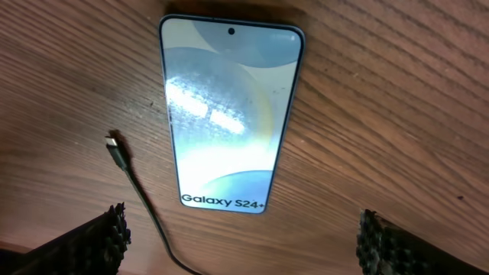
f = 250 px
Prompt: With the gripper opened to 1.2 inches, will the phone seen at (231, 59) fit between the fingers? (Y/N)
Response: N

